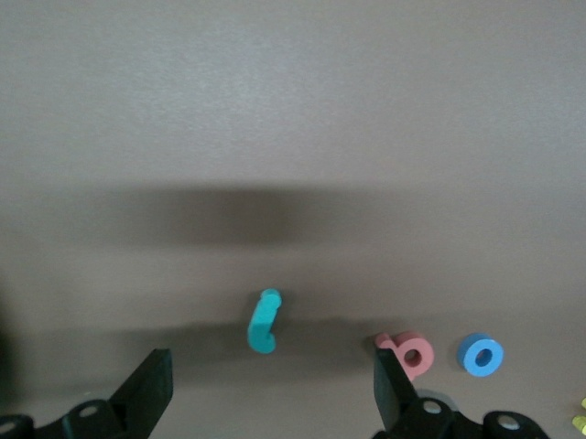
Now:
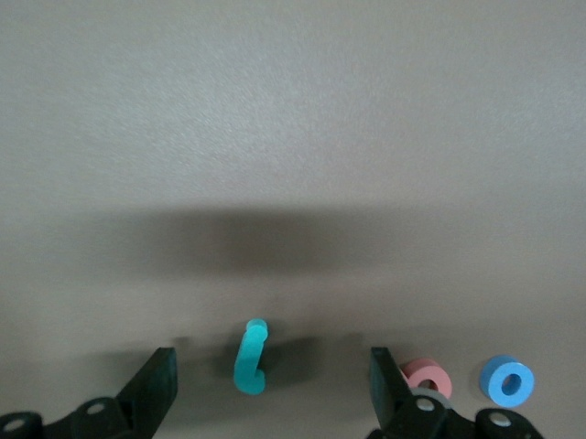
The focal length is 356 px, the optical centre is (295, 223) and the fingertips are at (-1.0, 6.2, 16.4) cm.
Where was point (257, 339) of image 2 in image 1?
[270, 306]
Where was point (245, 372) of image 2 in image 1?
[258, 335]
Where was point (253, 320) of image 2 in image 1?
[266, 290]
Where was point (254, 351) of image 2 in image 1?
[267, 317]
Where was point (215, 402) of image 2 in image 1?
[229, 359]
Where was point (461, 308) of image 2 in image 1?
[447, 290]
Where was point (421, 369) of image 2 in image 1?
[409, 340]
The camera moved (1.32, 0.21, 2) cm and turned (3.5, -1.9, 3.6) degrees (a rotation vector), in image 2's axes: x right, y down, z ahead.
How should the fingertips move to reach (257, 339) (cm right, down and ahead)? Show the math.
Same point in image 1: (270, 306)
Lens distortion: small
Without the rotation = (270, 306) rotated by (-3.5, 1.9, -3.6) degrees = (288, 330)
Shift in x = 288 − 257 = 31 px
Pixels from centre = 288 − 295 = -7 px
Depth = (focal length × move right − pixels from centre × move ahead) ÷ shift = (356 × 1.32 − (-7) × 2) ÷ 31 = (469.92 − (-14)) ÷ 31 = 483.92 ÷ 31 = 15.6 cm
Right of the camera = (x − centre x) × depth ÷ focal length = (257 − 295) × 15.6 ÷ 356 = -1.7 cm
Down from the camera = (y − centre y) × depth ÷ focal length = (339 − 223) × 15.6 ÷ 356 = 5.1 cm
Offset = (right, down, depth) − fingertips = (-1.7, 5.1, 15.6) − (-1.0, 6.2, 16.4) = (-0.7, -1.1, -0.8) cm
Between the fingers? maybe
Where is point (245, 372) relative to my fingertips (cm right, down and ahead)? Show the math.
Same point in image 1: (258, 335)
Lens distortion: small
Without the rotation = (258, 335) rotated by (-3.5, 1.9, -3.6) degrees = (277, 361)
Shift in x = 277 − 245 = 32 px
Pixels from centre = 277 − 295 = -18 px
Depth = (focal length × move right − pixels from centre × move ahead) ÷ shift = (356 × 1.32 − (-18) × 2) ÷ 32 = (469.92 − (-36)) ÷ 32 = 505.92 ÷ 32 = 15.8 cm
Right of the camera = (x − centre x) × depth ÷ focal length = (245 − 295) × 15.8 ÷ 356 = -2.2 cm
Down from the camera = (y − centre y) × depth ÷ focal length = (372 − 223) × 15.8 ÷ 356 = 6.6 cm
Offset = (right, down, depth) − fingertips = (-2.2, 6.6, 15.8) − (-1.0, 6.2, 16.4) = (-1.2, 0.4, -0.6) cm
Between the fingers? yes
